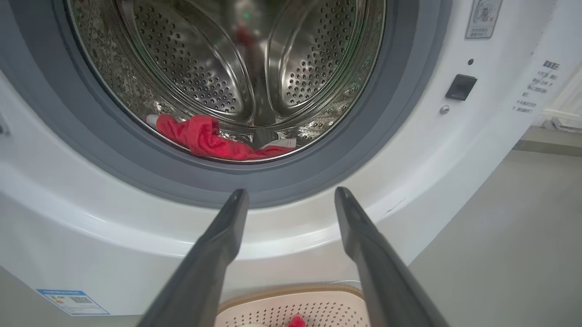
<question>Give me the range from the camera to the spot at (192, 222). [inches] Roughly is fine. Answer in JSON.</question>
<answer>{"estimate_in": 11}</answer>
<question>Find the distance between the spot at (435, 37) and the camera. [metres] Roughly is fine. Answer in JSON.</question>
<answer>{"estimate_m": 0.17}</answer>
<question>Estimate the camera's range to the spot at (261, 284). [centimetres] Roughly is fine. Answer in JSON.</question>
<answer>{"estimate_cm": 36}</answer>
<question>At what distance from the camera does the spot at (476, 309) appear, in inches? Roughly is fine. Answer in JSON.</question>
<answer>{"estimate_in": 19}</answer>
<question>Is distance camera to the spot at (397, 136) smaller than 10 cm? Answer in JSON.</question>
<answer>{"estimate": false}</answer>
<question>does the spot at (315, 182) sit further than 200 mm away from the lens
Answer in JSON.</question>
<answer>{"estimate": true}</answer>
